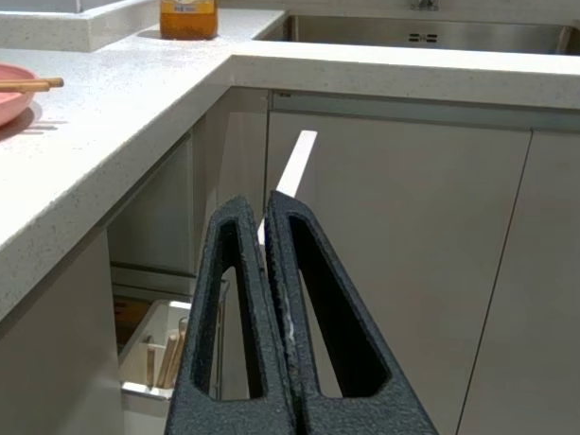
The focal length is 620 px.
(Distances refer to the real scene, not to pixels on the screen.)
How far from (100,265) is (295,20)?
0.84m

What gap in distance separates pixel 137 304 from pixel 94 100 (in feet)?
0.91

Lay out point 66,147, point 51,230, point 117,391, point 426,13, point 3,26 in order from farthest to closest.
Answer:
1. point 426,13
2. point 3,26
3. point 117,391
4. point 66,147
5. point 51,230

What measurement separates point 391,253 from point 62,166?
0.56m

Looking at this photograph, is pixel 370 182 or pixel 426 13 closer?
pixel 370 182

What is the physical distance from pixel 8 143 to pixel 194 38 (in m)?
0.46

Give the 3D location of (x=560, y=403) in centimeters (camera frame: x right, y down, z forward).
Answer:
(38.2, 26.8, 93.0)

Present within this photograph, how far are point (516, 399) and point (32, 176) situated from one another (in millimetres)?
802

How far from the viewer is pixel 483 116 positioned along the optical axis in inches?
30.49

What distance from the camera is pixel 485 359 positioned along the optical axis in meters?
0.92

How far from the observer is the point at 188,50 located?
0.76m

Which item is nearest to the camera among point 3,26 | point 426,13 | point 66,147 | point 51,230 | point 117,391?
point 51,230

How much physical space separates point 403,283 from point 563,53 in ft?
1.82

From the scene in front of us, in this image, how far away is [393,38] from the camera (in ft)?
3.93

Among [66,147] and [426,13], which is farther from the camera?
[426,13]

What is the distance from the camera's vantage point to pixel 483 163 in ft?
2.62

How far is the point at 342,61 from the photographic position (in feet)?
2.46

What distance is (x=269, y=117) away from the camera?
804 mm

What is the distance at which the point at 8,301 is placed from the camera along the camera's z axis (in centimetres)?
29.6

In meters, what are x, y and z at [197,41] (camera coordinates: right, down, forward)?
(-0.128, -0.236, 0.830)

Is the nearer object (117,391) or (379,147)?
(117,391)

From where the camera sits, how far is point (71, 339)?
1.411 feet

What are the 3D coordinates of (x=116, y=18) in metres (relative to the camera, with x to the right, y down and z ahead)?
(-0.230, -0.261, 0.799)
